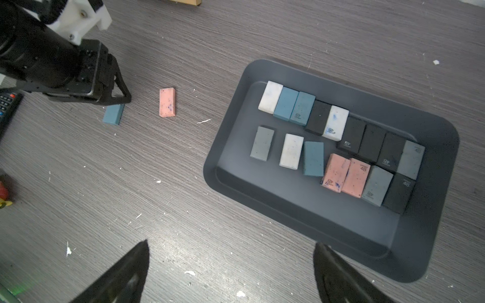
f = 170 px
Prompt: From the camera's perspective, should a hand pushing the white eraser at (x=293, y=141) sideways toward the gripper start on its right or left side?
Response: right

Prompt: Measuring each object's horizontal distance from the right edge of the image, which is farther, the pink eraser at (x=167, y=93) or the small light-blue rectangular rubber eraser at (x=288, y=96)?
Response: the pink eraser

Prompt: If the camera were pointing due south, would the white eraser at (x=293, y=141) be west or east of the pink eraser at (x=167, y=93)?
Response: west

